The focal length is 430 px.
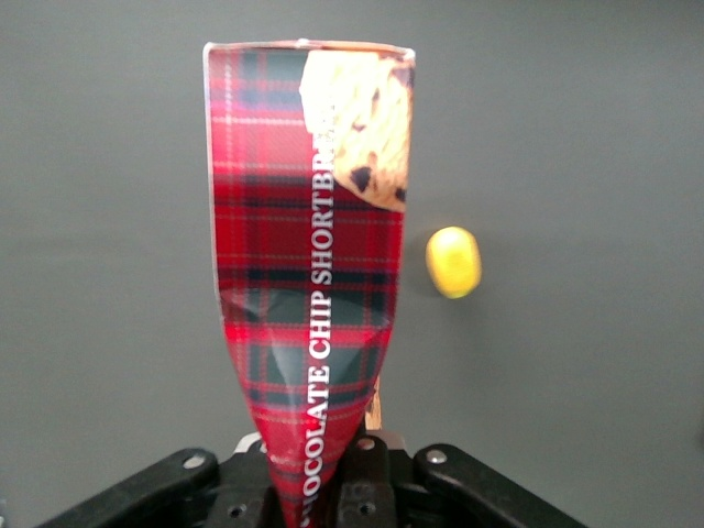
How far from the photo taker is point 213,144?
8.0 centimetres

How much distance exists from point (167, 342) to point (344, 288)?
0.519 meters

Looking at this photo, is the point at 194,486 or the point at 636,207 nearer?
the point at 194,486

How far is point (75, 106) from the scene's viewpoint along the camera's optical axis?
0.455 meters

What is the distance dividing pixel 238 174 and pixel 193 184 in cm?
44.1

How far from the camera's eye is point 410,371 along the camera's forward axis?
1.845 ft

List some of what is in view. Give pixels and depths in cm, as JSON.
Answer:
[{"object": "red cookie box", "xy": [312, 276], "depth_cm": 8.4}]

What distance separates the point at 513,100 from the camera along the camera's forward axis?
468mm

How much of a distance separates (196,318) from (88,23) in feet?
1.098

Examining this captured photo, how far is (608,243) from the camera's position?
520mm

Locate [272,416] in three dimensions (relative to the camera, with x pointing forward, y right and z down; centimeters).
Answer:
(8.5, -1.7, 2.9)

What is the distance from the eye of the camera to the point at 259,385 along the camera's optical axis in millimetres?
85

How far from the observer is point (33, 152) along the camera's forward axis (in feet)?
1.534

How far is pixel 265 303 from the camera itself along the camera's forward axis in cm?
8.4

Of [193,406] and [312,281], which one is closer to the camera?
[312,281]

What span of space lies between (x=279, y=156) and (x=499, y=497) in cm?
8.5

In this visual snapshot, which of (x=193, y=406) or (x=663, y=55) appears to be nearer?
(x=663, y=55)

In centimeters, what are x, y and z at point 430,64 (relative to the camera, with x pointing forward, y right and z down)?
(45.5, 8.1, -22.0)
